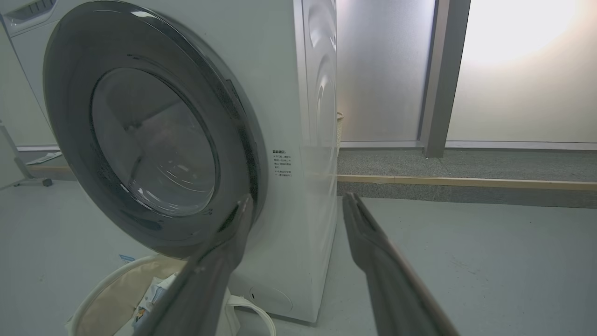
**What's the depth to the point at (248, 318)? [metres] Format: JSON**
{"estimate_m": 0.599}

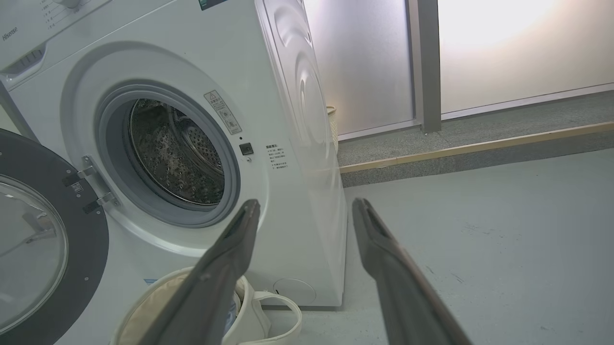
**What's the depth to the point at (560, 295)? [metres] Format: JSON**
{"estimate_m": 0.496}

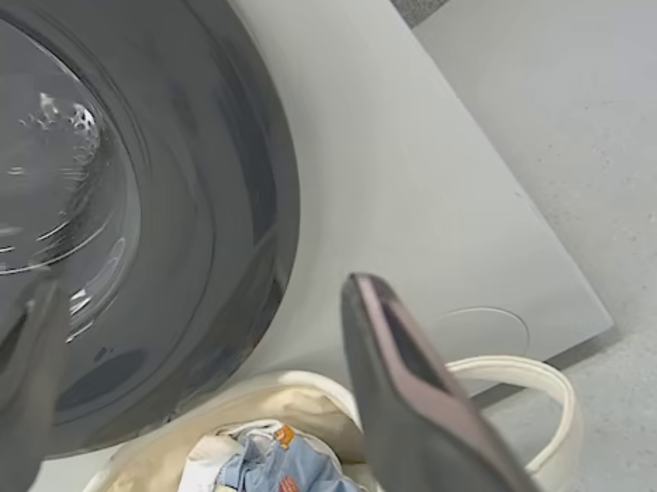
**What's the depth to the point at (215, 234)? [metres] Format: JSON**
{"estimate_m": 0.423}

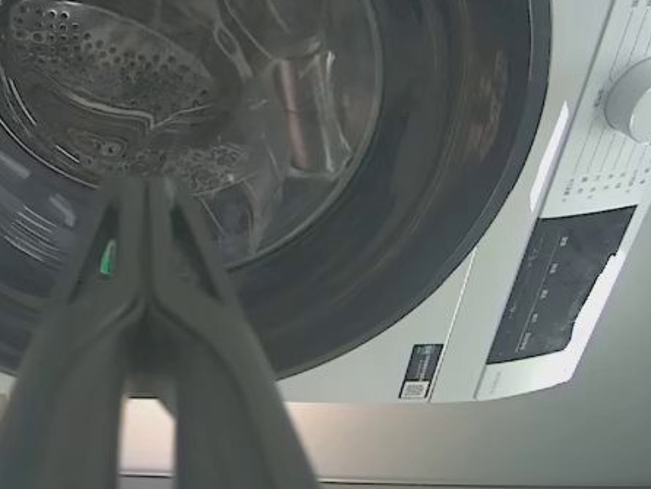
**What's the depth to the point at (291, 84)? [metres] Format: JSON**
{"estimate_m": 0.488}

